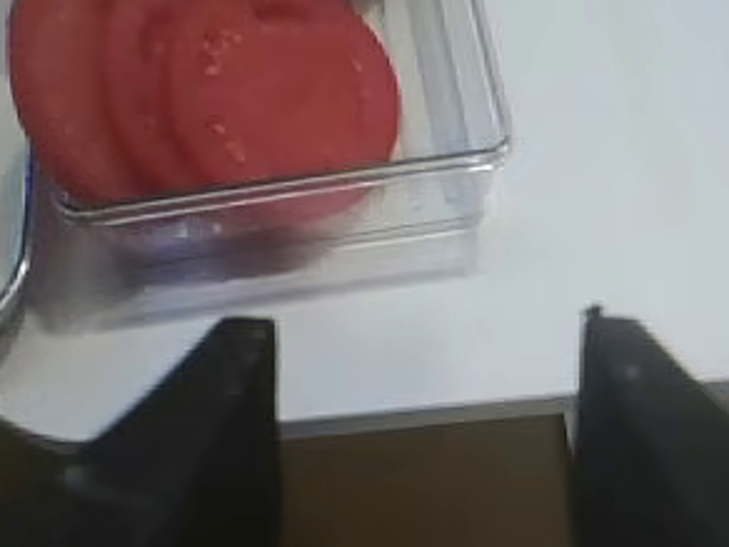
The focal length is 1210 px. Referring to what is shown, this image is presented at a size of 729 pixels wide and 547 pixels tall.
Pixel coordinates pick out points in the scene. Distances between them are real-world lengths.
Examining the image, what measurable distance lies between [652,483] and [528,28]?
35.2cm

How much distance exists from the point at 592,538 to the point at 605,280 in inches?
11.01

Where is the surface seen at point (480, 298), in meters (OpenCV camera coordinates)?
(0.037, 0.008, 0.384)

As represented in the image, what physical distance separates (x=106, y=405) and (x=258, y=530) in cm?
27.0

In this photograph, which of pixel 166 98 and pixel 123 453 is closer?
pixel 123 453

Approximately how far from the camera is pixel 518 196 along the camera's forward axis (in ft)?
1.306

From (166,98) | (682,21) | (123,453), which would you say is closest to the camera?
(123,453)

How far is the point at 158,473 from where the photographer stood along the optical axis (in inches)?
3.47

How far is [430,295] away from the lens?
0.385 metres

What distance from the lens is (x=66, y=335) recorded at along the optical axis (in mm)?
385

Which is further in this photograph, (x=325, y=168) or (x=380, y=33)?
(x=380, y=33)

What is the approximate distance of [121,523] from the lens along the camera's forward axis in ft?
0.266

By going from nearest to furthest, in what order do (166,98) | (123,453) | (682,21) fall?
(123,453), (166,98), (682,21)

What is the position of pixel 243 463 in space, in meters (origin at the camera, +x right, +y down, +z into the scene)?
(-0.010, 0.016, 0.104)

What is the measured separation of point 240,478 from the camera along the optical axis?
10.5 centimetres

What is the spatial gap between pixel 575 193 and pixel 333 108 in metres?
0.084

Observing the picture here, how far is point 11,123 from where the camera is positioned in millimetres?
413

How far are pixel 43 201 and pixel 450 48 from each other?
14.6 cm

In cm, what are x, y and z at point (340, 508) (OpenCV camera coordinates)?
(-2.2, 22.9, 123.0)

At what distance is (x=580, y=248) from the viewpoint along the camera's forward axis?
38.9cm

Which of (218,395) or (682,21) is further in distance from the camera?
(682,21)

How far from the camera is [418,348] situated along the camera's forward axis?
1.241 feet
